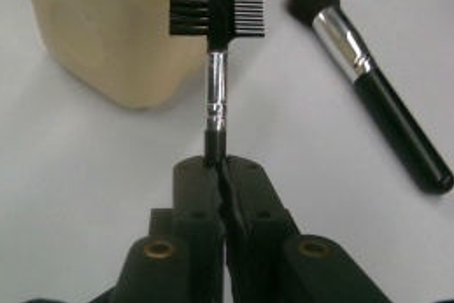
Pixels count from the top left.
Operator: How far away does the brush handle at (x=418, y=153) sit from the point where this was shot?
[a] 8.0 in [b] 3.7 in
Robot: a
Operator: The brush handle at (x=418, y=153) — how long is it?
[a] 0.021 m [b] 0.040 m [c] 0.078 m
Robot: c
